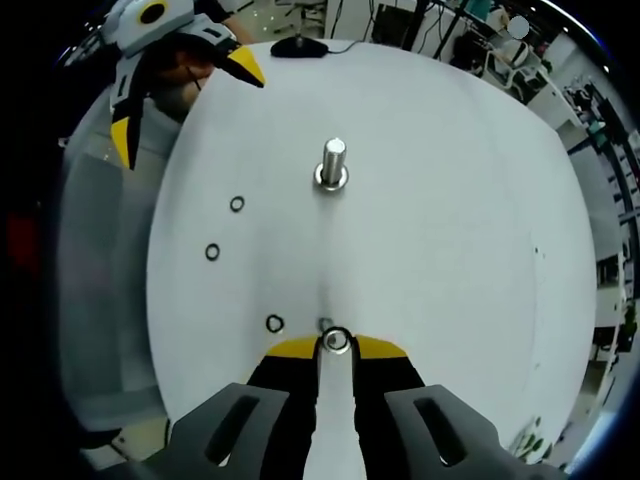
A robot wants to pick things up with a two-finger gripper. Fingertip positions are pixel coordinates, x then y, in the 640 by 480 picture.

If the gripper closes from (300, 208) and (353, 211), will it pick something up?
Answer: No

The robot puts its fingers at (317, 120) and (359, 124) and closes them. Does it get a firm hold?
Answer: No

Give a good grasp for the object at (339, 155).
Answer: [[311, 165], [352, 167]]

